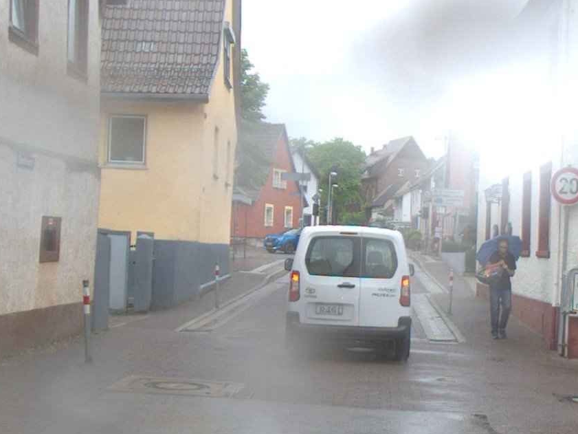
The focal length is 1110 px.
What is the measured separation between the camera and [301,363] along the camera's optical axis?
48.9 feet

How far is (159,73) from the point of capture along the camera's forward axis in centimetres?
2644

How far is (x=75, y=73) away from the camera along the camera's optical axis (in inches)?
622

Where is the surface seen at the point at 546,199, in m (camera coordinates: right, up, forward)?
(4.74, 0.30, 20.25)

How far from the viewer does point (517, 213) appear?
77.8 feet

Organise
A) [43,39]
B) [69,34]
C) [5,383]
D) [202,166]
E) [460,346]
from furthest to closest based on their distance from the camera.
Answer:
[202,166] > [460,346] > [69,34] > [43,39] > [5,383]

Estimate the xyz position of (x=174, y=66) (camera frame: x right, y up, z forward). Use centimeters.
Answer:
(-272, 342, 2684)

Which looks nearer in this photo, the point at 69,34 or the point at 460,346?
the point at 69,34

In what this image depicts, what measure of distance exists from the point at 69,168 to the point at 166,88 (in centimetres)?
1086

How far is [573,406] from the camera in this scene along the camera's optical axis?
24.2 ft

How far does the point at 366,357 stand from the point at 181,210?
11.4 metres

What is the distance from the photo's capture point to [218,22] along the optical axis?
1088 inches

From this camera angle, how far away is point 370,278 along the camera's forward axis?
15.0m

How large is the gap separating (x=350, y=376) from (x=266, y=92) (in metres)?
38.6

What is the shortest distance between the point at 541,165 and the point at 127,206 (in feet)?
33.5

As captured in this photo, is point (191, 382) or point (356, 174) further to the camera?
point (356, 174)

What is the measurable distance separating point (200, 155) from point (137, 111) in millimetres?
1762

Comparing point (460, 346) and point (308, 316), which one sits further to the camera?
point (460, 346)

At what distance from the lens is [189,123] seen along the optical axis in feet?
85.9

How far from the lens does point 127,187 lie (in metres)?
26.2

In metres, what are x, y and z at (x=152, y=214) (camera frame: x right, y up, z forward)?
(-3.18, 0.06, 26.19)

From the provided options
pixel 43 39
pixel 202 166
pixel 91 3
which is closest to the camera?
pixel 43 39

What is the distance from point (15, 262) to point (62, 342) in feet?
3.59
